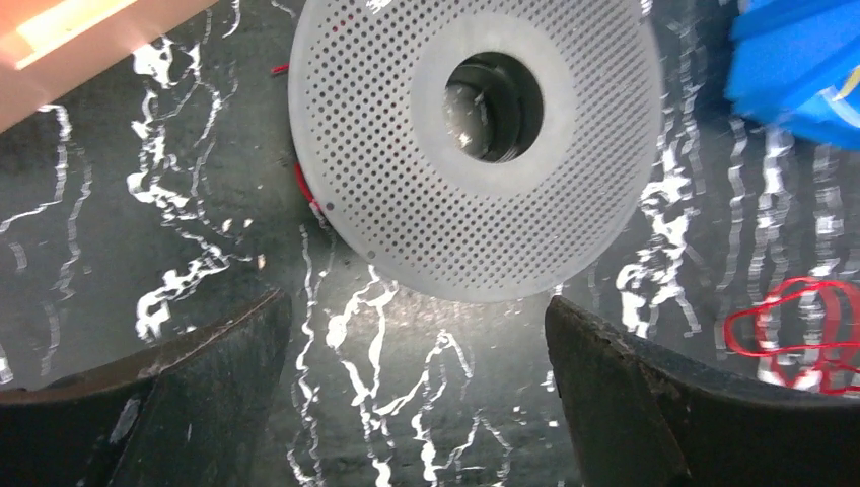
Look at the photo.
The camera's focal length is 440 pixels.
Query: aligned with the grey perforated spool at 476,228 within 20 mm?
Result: no
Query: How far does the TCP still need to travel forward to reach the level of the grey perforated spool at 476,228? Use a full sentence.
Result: Depth-wise, along the approach, the grey perforated spool at 476,228 lies in front of the fingers by 69 mm.
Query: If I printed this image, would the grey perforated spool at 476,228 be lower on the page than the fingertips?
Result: No.
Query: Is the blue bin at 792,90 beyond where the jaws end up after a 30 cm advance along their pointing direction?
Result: no
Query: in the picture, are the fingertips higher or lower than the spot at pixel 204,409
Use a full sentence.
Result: The fingertips are higher in the picture.
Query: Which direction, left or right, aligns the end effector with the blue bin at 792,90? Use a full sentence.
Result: Compared with the jaws, the blue bin at 792,90 is off to the right.
